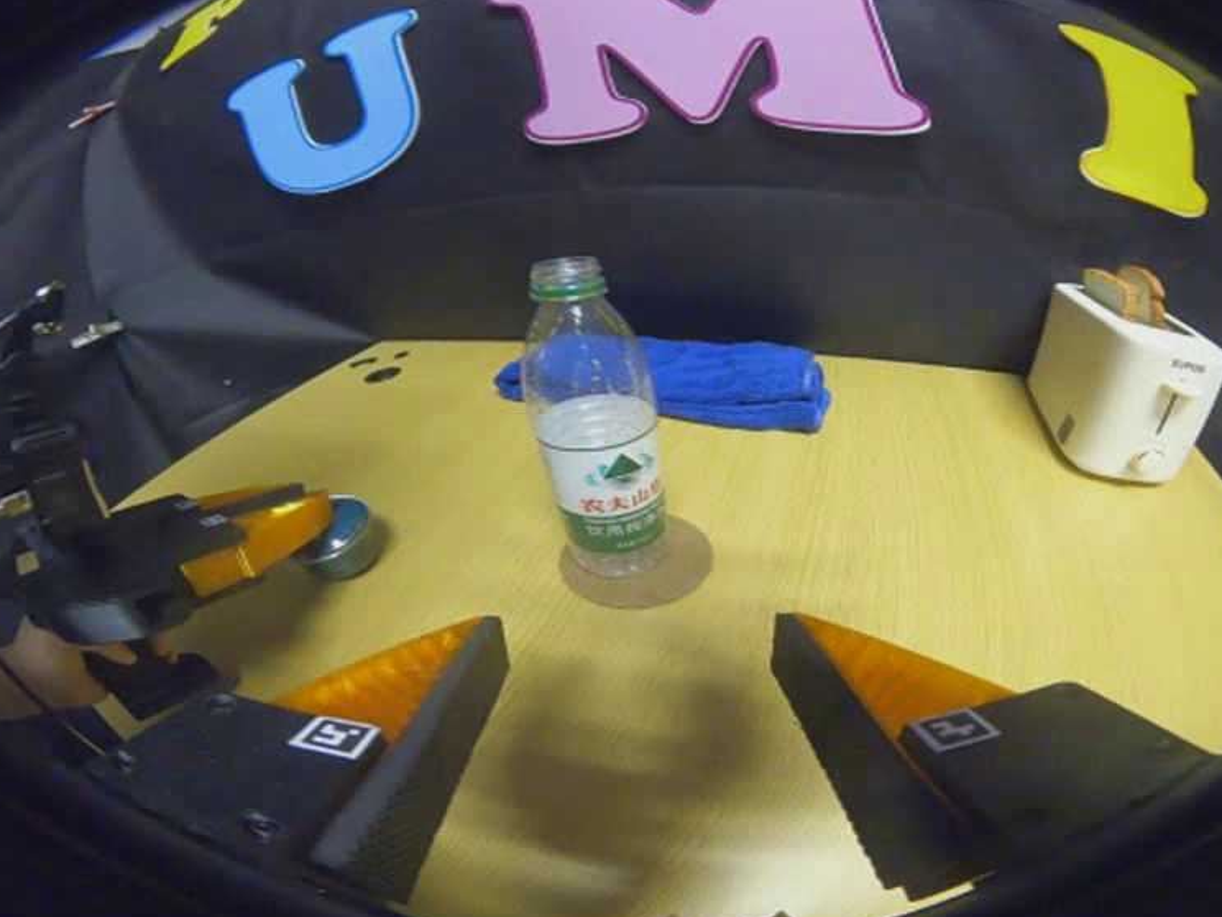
**Question:** For the log: distance between the blue towel at [736, 400] and the bottle at [583, 364]?
**Answer:** 25.5 centimetres

**Question:** How wide must the gripper open to fit around the bottle at [583, 364]?
**Answer:** 5.9 centimetres

**Question:** Which one is deeper in the image, the bottle at [583, 364] or the coaster at [649, 589]?
**Answer:** the coaster

